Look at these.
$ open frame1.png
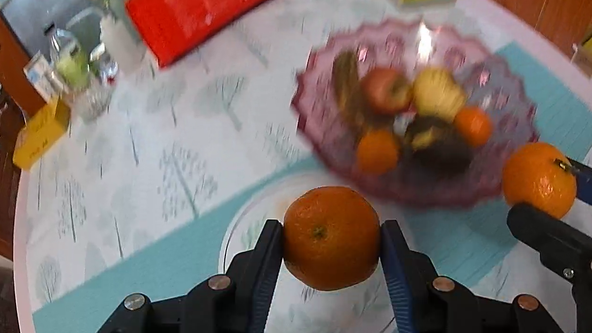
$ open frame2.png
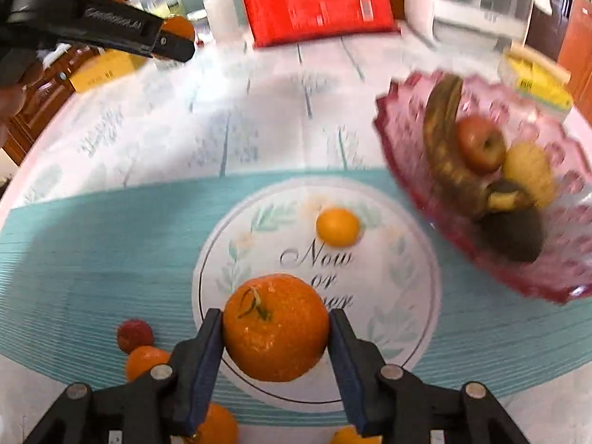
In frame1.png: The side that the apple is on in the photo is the right.
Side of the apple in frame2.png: right.
